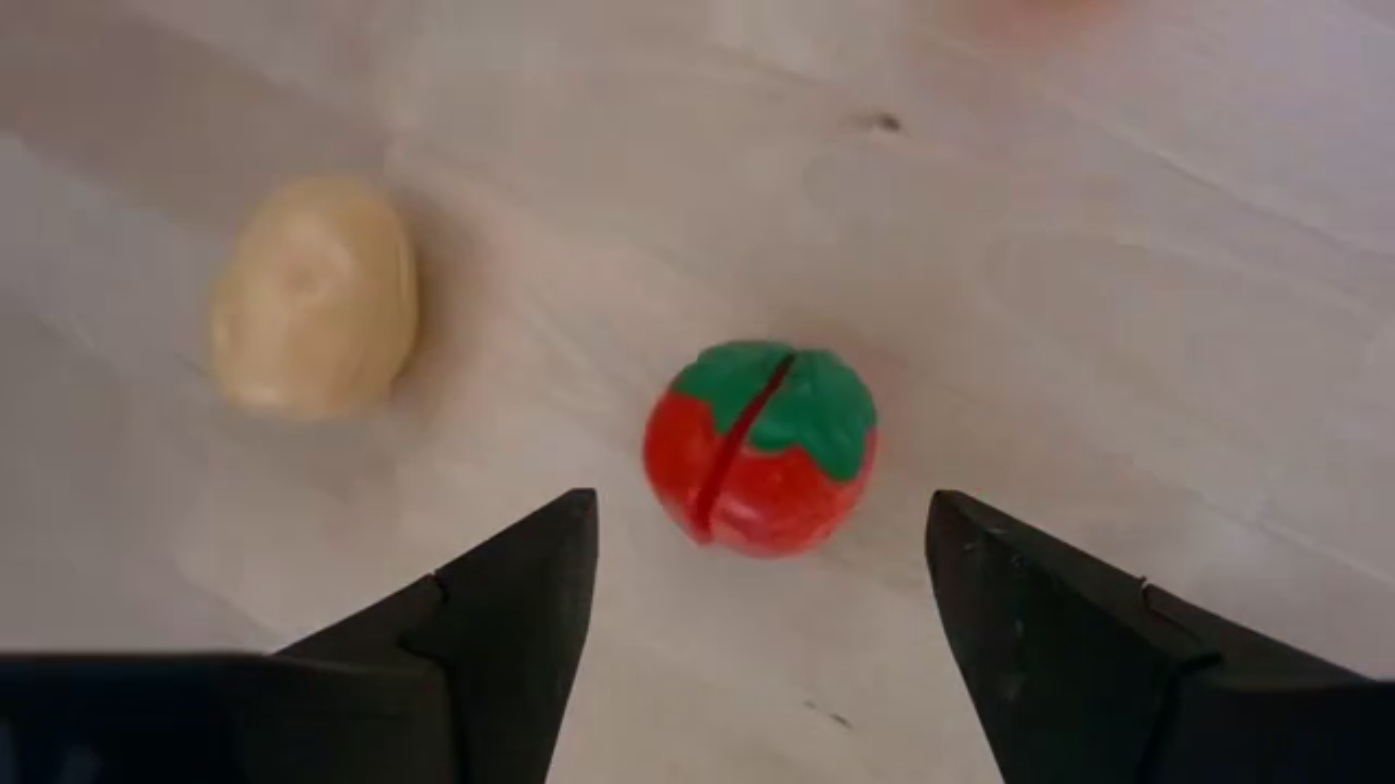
Operator: If the tan potato were dragged vertically to the bottom of the photo, would the bottom-right quarter contain it?
Robot: no
Operator: Two claims: the red toy tomato seen at 761,445 is to the left of the tan potato, or the red toy tomato seen at 761,445 is to the right of the tan potato, from the camera's view. Which direction appears in the true claim: left or right?
Robot: right
